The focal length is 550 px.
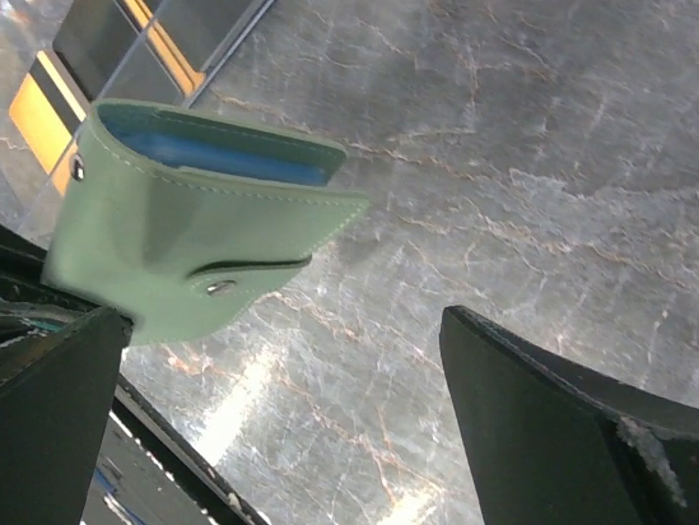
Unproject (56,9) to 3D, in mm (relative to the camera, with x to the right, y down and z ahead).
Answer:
(-171, -148, 300)

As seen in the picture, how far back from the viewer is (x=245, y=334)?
11.77 inches

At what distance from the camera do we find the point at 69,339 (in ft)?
0.359

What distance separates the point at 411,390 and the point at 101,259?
165mm

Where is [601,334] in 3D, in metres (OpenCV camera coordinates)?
(0.095, 0.027, 0.223)

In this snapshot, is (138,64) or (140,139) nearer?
(140,139)

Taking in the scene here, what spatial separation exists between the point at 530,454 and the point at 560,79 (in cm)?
15.1

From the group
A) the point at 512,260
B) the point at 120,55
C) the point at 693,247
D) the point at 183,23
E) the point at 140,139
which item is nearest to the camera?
the point at 140,139

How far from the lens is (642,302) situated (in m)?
0.214

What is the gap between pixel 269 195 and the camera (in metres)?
0.139

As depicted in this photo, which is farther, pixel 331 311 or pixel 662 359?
pixel 331 311

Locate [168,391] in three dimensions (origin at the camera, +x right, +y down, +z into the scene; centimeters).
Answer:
(-11.4, 8.2, 33.8)

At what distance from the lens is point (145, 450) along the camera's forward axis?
14.27 inches

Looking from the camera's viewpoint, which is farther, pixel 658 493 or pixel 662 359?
pixel 662 359

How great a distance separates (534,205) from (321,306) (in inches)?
4.29

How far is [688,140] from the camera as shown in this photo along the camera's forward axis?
0.196 meters

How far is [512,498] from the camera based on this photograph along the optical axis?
10.9cm

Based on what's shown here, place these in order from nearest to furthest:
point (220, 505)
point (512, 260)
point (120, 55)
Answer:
point (512, 260)
point (120, 55)
point (220, 505)

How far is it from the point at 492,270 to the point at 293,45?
0.432 feet

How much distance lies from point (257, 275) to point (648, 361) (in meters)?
0.151

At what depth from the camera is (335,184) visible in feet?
0.832

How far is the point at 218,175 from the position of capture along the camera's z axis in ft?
0.428

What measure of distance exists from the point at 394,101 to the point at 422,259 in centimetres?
6.8
